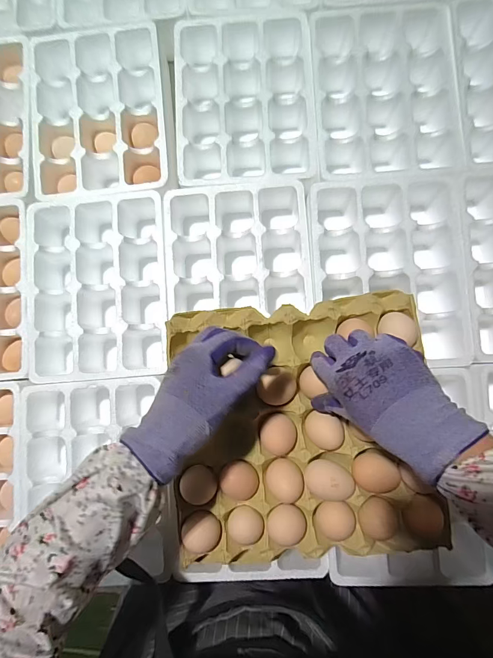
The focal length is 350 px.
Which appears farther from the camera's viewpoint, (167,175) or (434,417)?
(167,175)

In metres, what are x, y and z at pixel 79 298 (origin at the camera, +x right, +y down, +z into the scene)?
(-0.219, -0.040, 0.456)

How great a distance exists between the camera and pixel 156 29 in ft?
1.571

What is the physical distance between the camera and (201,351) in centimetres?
30.3

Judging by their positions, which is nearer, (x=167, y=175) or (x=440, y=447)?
(x=440, y=447)

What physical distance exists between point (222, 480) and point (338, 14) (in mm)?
610

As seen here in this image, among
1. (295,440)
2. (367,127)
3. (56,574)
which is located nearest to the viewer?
(56,574)

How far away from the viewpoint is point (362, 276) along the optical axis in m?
0.433

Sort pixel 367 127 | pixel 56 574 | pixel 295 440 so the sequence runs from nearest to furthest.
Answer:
pixel 56 574 < pixel 295 440 < pixel 367 127

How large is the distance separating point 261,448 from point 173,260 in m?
0.260

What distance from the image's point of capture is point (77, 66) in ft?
1.612

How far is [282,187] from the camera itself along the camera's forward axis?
0.455 meters

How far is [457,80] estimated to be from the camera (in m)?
0.449

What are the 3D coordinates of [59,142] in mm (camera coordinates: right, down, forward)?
(-263, -263, 491)

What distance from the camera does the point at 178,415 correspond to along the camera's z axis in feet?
0.918

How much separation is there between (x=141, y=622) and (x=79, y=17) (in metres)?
0.800

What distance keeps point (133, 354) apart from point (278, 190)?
30.0 cm

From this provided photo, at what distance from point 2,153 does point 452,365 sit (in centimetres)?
68.3

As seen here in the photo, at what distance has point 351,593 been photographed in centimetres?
48.3

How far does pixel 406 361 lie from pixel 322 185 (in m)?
0.270

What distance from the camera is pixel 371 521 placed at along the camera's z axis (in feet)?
1.215

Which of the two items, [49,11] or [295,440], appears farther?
[49,11]

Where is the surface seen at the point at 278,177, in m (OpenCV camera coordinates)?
(0.042, -0.198, 0.455)
